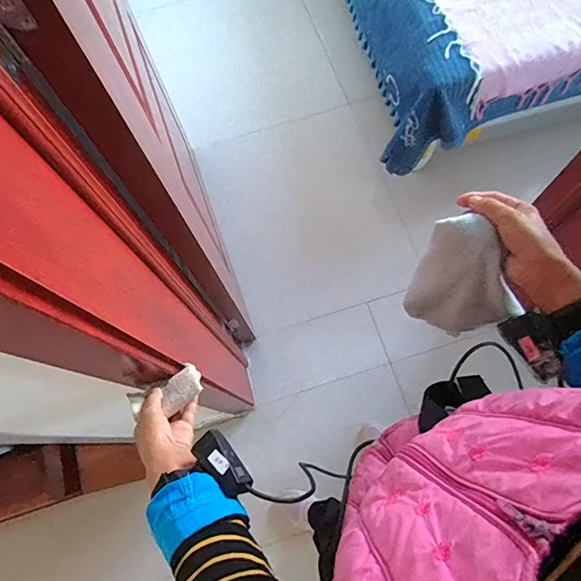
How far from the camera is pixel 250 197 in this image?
1.692 meters

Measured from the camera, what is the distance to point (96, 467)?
1033mm

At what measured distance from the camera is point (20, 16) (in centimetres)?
32.9

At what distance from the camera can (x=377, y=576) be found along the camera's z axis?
0.825 ft

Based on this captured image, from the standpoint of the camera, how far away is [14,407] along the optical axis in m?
0.626

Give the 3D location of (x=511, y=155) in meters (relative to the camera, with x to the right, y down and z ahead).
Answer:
(0.787, -0.480, 1.559)

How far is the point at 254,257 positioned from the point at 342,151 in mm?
522

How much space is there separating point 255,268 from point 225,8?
3.441ft

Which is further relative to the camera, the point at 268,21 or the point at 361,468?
the point at 268,21

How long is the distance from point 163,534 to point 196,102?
62.80 inches

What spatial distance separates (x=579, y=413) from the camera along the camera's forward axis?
0.256m

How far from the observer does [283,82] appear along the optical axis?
174.3 cm

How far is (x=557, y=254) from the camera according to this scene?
449 millimetres

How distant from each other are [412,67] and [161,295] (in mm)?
1105

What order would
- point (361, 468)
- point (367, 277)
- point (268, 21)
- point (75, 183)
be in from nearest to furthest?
point (75, 183), point (361, 468), point (367, 277), point (268, 21)

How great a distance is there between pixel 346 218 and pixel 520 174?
0.661 metres

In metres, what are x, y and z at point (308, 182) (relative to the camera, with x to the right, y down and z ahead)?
(0.070, -0.419, 1.691)

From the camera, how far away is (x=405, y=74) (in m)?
1.353

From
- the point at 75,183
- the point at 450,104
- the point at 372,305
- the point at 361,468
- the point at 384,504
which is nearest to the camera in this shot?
the point at 384,504

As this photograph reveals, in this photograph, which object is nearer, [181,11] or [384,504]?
[384,504]

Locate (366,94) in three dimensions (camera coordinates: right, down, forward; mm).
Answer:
(287, -742, 1657)

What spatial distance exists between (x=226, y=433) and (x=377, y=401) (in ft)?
1.541

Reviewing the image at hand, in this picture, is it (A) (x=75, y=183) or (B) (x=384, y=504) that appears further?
(A) (x=75, y=183)
